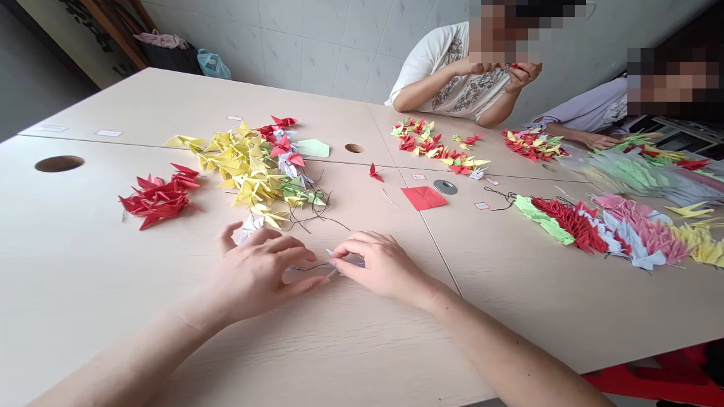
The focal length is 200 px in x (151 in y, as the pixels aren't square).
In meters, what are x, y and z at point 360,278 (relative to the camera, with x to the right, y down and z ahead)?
(-0.002, 0.115, 0.226)

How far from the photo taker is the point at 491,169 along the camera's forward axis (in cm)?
69.2

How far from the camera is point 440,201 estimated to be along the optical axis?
17.87 inches

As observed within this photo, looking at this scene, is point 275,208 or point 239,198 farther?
point 275,208

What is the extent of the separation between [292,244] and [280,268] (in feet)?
0.17

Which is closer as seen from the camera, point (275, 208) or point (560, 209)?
point (275, 208)

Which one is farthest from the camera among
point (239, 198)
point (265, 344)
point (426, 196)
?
point (426, 196)

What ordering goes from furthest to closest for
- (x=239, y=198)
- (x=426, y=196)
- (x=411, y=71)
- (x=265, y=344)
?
(x=411, y=71)
(x=426, y=196)
(x=239, y=198)
(x=265, y=344)

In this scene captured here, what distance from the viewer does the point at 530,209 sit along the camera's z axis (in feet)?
1.72

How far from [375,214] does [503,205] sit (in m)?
0.36

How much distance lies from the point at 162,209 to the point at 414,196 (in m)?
0.44

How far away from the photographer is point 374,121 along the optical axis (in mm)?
724

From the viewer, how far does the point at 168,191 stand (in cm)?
28.5

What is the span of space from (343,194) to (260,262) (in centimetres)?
24.1

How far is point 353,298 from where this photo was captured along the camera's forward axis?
258 mm

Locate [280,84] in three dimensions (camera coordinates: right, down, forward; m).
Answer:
(-0.638, -1.222, 1.561)

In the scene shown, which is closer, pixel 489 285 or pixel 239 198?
pixel 239 198

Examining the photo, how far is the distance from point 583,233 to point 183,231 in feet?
2.63

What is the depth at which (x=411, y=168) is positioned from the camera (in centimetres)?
55.2

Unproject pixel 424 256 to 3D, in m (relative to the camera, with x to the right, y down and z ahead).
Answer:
(0.104, 0.120, 0.341)

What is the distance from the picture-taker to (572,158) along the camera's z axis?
3.009 ft

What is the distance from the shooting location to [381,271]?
0.21 m

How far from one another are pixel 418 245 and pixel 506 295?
6.53 inches
